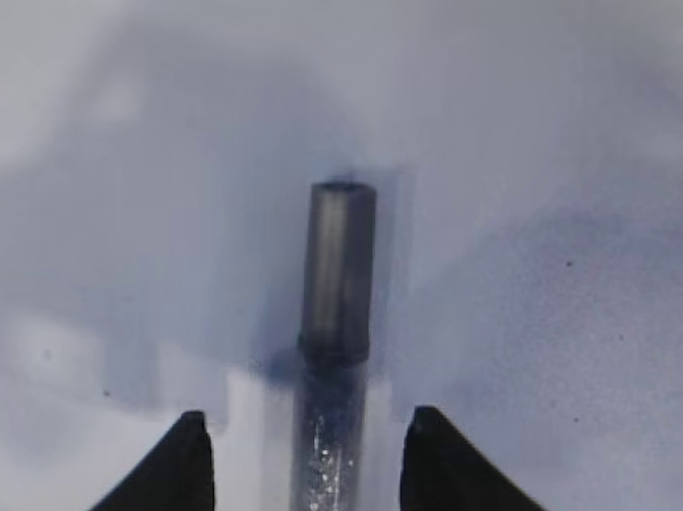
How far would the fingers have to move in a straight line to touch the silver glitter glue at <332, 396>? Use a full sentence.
The silver glitter glue at <332, 396> lies roughly 0.8 cm from the fingertips.
